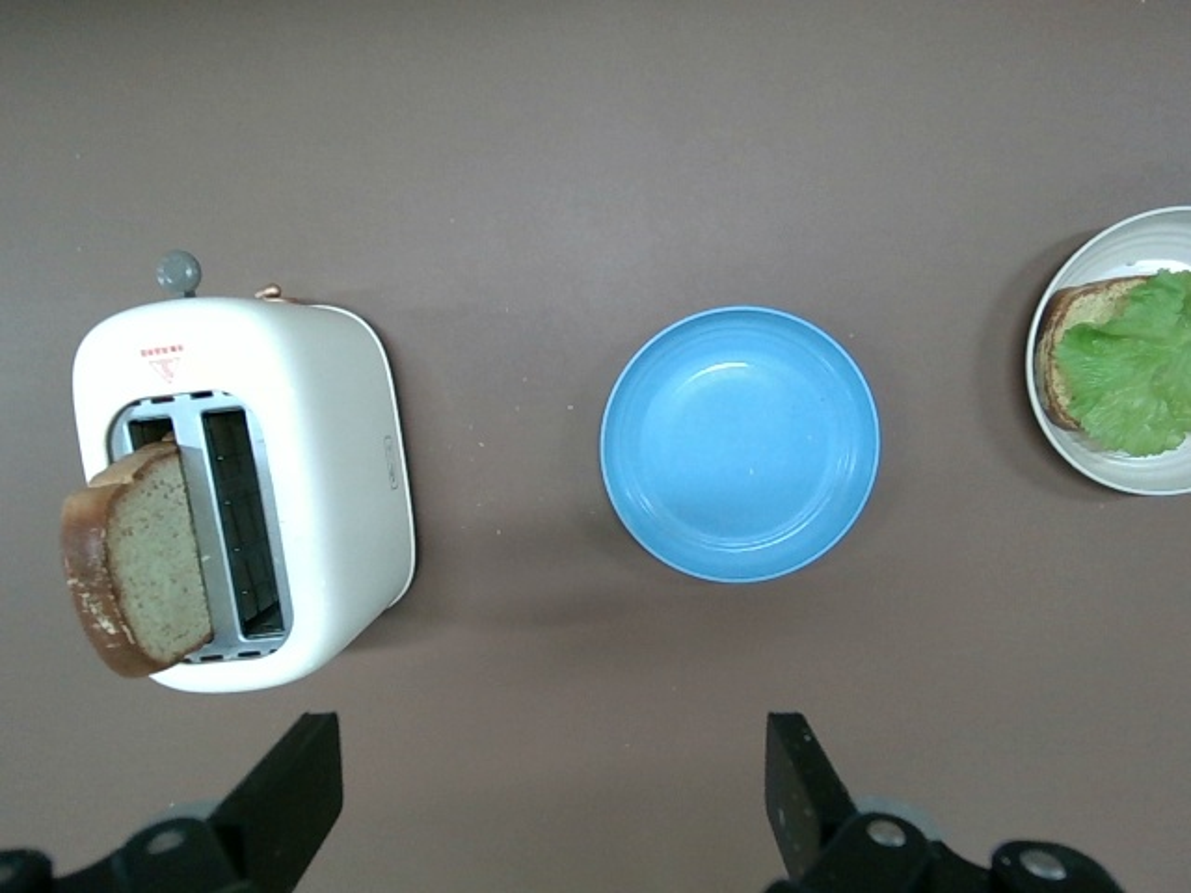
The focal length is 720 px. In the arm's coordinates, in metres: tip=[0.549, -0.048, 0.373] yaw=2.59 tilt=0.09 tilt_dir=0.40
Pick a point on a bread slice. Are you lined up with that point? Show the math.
Bread slice: at (131, 549)
Spot straight below the gripper: (613, 460)
Offset right in the image: about -0.223 m
Offset up in the image: about -0.007 m
Image right, in the arm's axes = (cos(yaw), sin(yaw)) = (cos(2.59), sin(2.59)) = (-0.852, 0.524)
Image up, in the arm's axes = (-sin(yaw), cos(yaw)) = (-0.524, -0.852)
Move = offset right * image right + offset up * image up = -0.223 * (-0.852, 0.524) + (-0.007) * (-0.524, -0.852) = (0.194, -0.111) m
Target = tip + move = (0.549, -0.048) + (0.194, -0.111) = (0.743, -0.159) m
Distance to move = sqrt(0.194^2 + (-0.111)^2) = 0.224 m
Lined up (within 0.02 m)? 0.224 >= 0.02, so no
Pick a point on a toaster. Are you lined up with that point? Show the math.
Toaster: at (270, 389)
Spot straight below the gripper: (613, 460)
Offset right in the image: about -0.177 m
Offset up in the image: about 0.064 m
Image right, in the arm's axes = (cos(yaw), sin(yaw)) = (cos(2.59), sin(2.59)) = (-0.852, 0.524)
Image up, in the arm's axes = (-sin(yaw), cos(yaw)) = (-0.524, -0.852)
Move = offset right * image right + offset up * image up = -0.177 * (-0.852, 0.524) + 0.064 * (-0.524, -0.852) = (0.117, -0.147) m
Target = tip + move = (0.549, -0.048) + (0.117, -0.147) = (0.666, -0.195) m
Distance to move = sqrt(0.117^2 + (-0.147)^2) = 0.188 m
Lined up (within 0.02 m)? 0.188 >= 0.02, so no
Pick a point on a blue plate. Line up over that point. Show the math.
Blue plate: at (741, 432)
Spot straight below the gripper: (613, 460)
Offset right in the image: about 0.095 m
Offset up in the image: about 0.017 m
Image right, in the arm's axes = (cos(yaw), sin(yaw)) = (cos(2.59), sin(2.59)) = (-0.852, 0.524)
Image up, in the arm's axes = (-sin(yaw), cos(yaw)) = (-0.524, -0.852)
Move = offset right * image right + offset up * image up = 0.095 * (-0.852, 0.524) + 0.017 * (-0.524, -0.852) = (-0.090, 0.035) m
Target = tip + move = (0.549, -0.048) + (-0.090, 0.035) = (0.459, -0.013) m
Distance to move = sqrt((-0.090)^2 + 0.035^2) = 0.097 m
Already lined up (within 0.02 m)? 0.097 >= 0.02, so no
